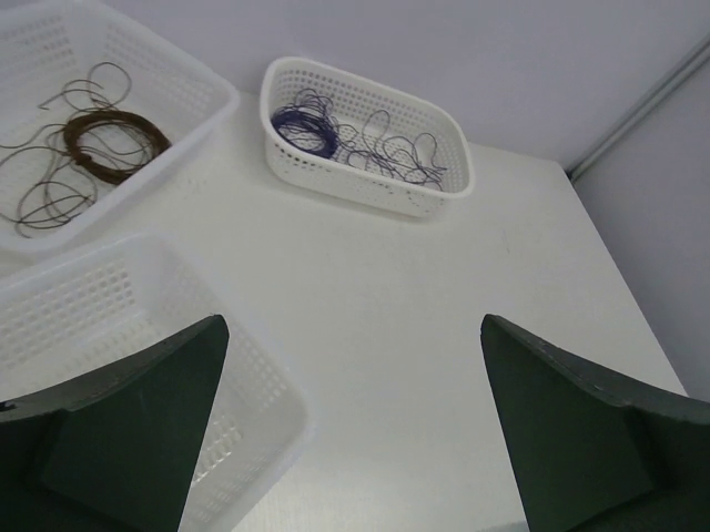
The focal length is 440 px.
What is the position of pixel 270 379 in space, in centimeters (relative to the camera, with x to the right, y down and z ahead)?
(-8.3, 10.1, 41.1)

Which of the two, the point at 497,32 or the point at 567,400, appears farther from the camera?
the point at 497,32

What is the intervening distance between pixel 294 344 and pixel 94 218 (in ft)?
0.83

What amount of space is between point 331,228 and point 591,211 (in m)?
0.72

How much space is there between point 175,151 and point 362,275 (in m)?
0.29

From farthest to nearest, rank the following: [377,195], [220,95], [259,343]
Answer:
[377,195], [220,95], [259,343]

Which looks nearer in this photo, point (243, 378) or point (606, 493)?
point (606, 493)

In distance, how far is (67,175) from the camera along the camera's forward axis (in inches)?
20.77

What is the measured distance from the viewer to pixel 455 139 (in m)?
0.78

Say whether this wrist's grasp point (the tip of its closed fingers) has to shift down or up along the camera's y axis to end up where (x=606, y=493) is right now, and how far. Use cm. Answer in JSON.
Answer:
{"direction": "down", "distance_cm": 2.1}

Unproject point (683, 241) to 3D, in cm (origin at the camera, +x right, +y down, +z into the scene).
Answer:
(64.5, -6.3, 85.1)

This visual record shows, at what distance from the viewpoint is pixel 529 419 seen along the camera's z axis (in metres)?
0.11

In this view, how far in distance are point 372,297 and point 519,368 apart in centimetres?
50.1

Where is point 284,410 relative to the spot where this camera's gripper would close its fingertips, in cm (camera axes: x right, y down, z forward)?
(-6.7, 11.2, 25.8)

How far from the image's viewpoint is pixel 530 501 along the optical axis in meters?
0.11

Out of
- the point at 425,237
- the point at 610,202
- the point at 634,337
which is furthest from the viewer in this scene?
the point at 610,202

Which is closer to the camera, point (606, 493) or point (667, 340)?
point (606, 493)

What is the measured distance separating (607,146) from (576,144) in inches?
2.72

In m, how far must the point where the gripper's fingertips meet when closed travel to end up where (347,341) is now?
0.42

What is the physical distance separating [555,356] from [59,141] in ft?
2.11

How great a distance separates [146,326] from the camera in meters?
0.47

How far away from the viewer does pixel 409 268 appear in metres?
0.67

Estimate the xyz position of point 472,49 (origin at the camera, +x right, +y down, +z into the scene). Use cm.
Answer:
(20.0, -39.1, 75.6)

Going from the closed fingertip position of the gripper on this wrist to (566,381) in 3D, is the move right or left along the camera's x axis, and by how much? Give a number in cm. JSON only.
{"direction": "right", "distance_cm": 4.5}

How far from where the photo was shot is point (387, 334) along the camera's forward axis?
0.59m

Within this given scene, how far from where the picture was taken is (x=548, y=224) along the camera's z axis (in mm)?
886

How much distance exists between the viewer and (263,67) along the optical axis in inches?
28.36
